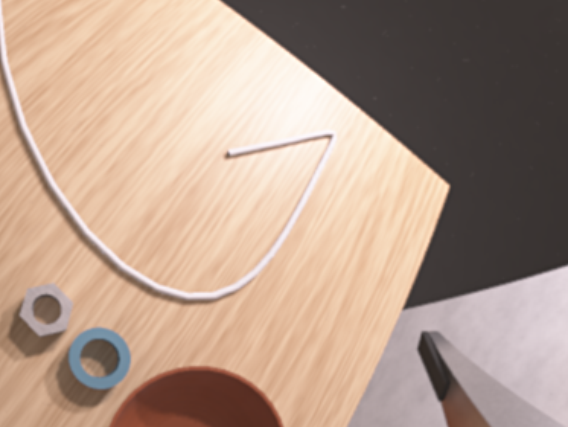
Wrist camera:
**which of pixel (526,77) and the nut @ (40,295) does the camera see from farther away
(1) pixel (526,77)
(2) the nut @ (40,295)**
(1)

**distance from camera to pixel (23,392)?
(1) 340 millimeters
(2) 593 millimeters**
(1)

**Camera distance of pixel (507,380)?
(1) 1199 millimeters
(2) 2430 millimeters
(3) 592 millimeters**
(3)

**Guess how far pixel (102,200) is from the lens.
(1) 414 millimeters
(2) 687 millimeters**
(1)

